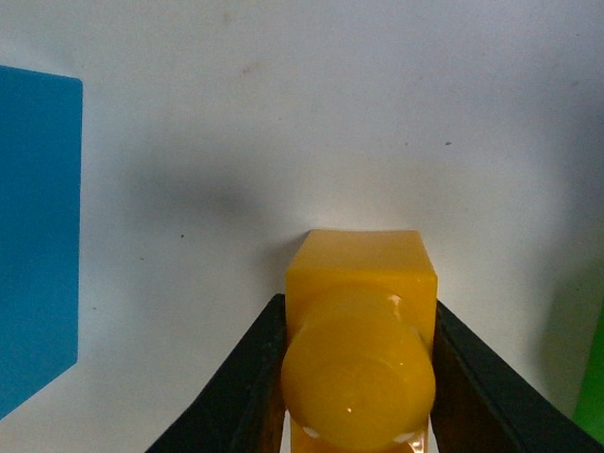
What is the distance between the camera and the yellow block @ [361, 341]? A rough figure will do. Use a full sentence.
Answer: Along the camera's viewing axis, the yellow block @ [361, 341] is 7 centimeters out.
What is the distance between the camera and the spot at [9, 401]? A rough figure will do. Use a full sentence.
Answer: Along the camera's viewing axis, the spot at [9, 401] is 12 centimeters out.
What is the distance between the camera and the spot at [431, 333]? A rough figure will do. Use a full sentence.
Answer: Along the camera's viewing axis, the spot at [431, 333] is 8 centimeters out.
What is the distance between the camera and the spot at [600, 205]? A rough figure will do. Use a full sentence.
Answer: Along the camera's viewing axis, the spot at [600, 205] is 11 centimeters out.
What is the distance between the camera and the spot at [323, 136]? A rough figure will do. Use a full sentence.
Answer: Along the camera's viewing axis, the spot at [323, 136] is 12 centimeters out.
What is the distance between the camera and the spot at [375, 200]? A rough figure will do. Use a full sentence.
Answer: Along the camera's viewing axis, the spot at [375, 200] is 12 centimeters out.
